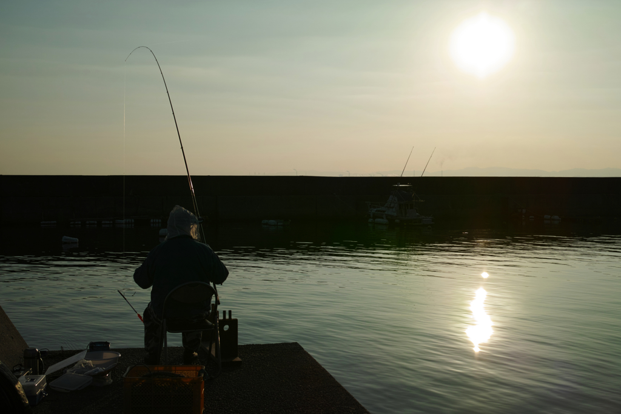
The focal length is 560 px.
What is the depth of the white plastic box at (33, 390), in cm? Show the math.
Endpoints: (32, 374), (32, 405)
Real size: about 23.3 cm
Size in pixels = 405 - 374 = 31 px
Distance from the camera = focal length * real size / size in pixels = 560 * 23.3 / 31 = 420.9 cm
